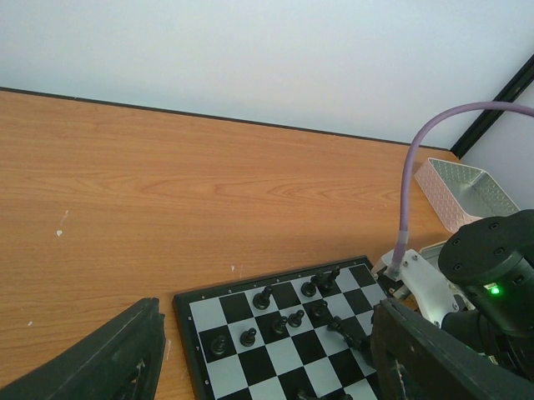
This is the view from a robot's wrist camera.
(1) To center the board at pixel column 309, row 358 on the gripper's axis, what sideways and vertical motion is required in inches? No need to be exact.
Solution: right by 2 inches, down by 9 inches
(2) How far does the hand have to reach forward to get level with the small black pawn at pixel column 262, row 299 in inches? No need to be exact.
Solution: 8 inches
(3) How much does the wrist need to advance for the fingertips to be even with the board in inches? No need to be exact.
Solution: 7 inches
